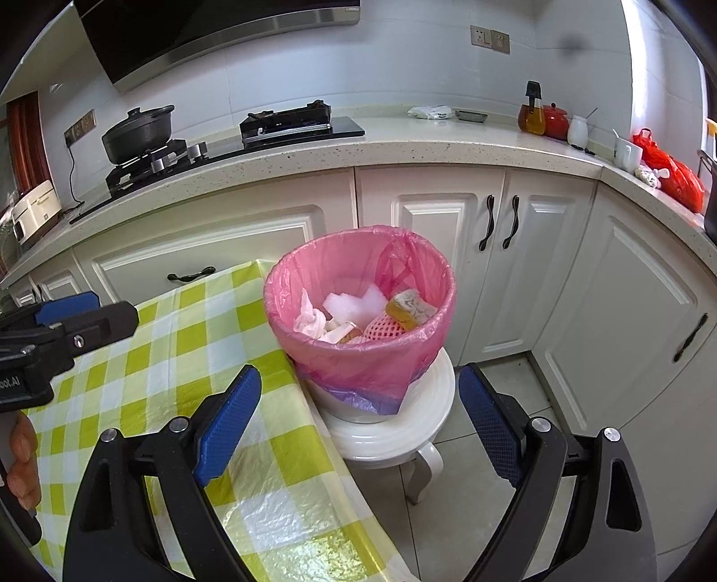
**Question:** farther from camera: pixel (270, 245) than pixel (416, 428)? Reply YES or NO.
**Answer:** YES

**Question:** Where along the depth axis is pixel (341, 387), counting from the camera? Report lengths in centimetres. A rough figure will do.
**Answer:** In camera coordinates, pixel (341, 387) has a depth of 30 centimetres.

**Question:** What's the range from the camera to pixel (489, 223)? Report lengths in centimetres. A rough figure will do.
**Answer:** The scene depth at pixel (489, 223) is 51 centimetres.

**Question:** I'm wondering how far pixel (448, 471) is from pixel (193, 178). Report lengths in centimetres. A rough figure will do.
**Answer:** The distance of pixel (193, 178) from pixel (448, 471) is about 96 centimetres.

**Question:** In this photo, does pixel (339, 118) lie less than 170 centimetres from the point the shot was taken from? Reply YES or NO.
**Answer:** YES

